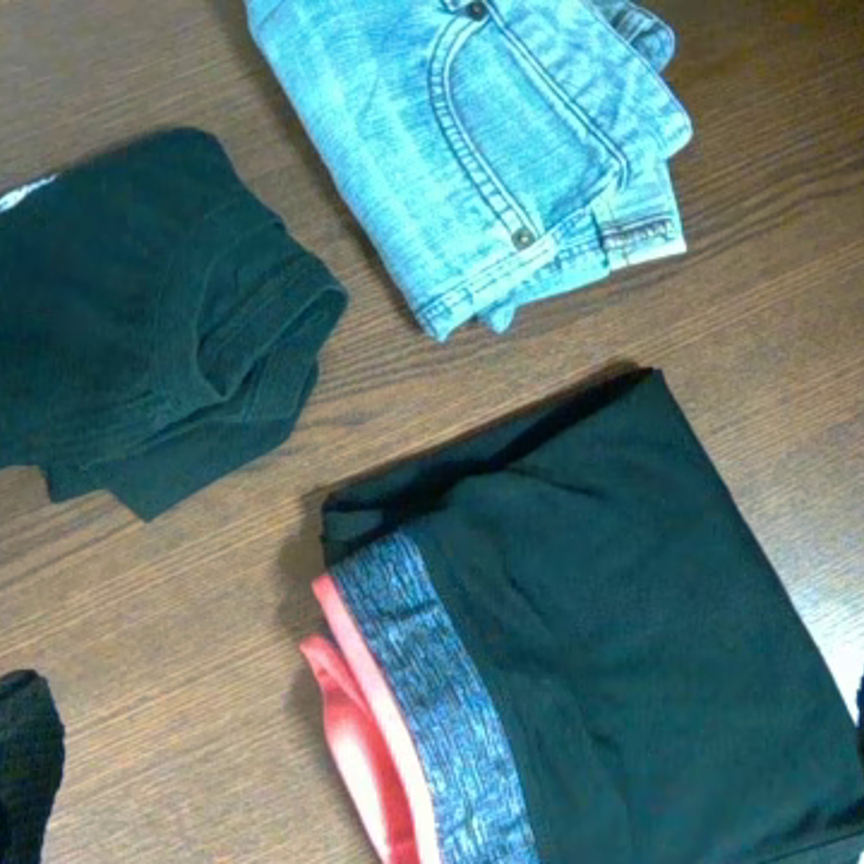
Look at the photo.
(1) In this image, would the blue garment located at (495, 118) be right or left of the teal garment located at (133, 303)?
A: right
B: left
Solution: A
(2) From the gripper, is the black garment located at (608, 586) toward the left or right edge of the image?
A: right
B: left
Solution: A
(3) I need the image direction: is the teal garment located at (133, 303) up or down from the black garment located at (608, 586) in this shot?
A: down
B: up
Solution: B
